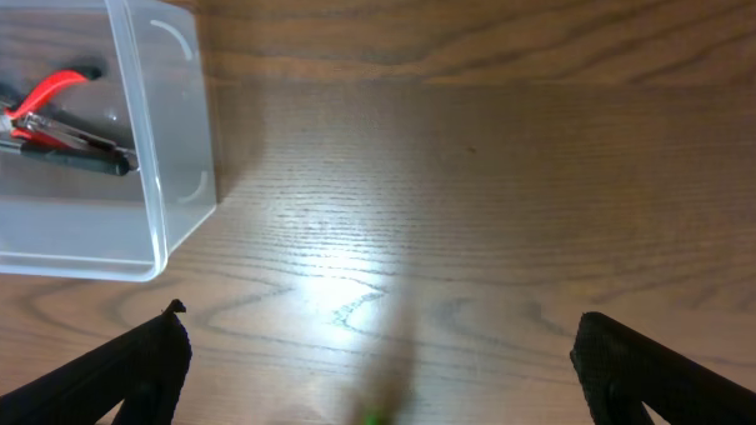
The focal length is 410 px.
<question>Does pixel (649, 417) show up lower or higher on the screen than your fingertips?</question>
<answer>Lower</answer>
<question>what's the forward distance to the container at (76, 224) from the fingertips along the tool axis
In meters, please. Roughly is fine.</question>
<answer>0.22 meters</answer>
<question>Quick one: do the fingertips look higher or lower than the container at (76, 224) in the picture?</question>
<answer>Lower</answer>
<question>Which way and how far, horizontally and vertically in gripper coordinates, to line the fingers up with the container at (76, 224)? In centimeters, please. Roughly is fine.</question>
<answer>Left by 25 centimeters, down by 9 centimeters</answer>
